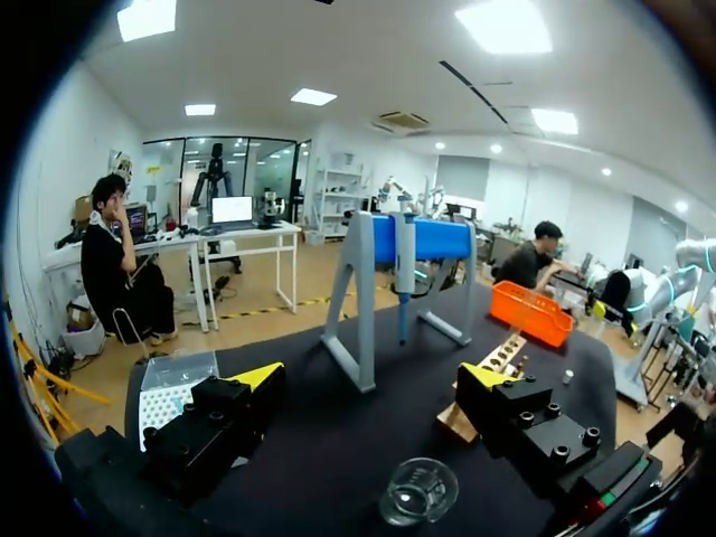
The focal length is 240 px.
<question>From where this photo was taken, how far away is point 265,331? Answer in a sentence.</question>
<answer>Point 265,331 lies at roughly 170.5 cm from the camera.</answer>
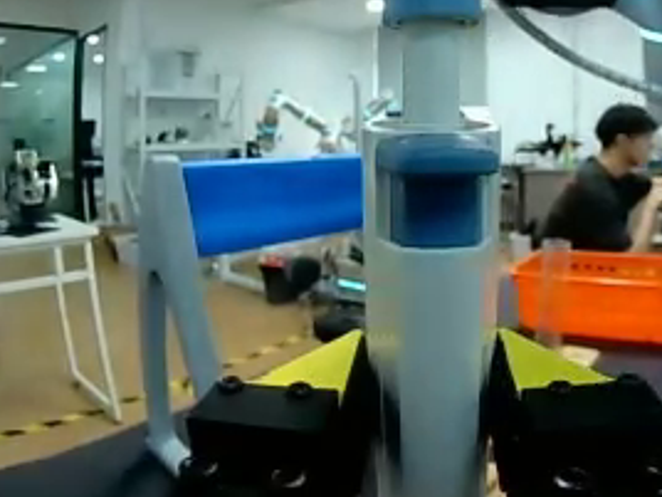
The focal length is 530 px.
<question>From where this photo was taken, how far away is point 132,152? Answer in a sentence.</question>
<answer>Point 132,152 lies at roughly 460.2 cm from the camera.</answer>
